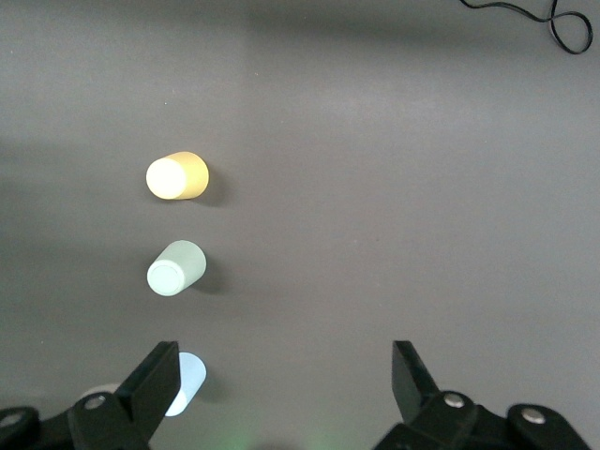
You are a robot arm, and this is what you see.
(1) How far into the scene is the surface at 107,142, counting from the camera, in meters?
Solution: approx. 0.572m
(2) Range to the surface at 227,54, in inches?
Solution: approx. 21.5in
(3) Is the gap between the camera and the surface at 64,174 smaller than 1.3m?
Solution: yes
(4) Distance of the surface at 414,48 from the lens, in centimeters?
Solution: approx. 54.4cm
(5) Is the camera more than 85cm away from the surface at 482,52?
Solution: no
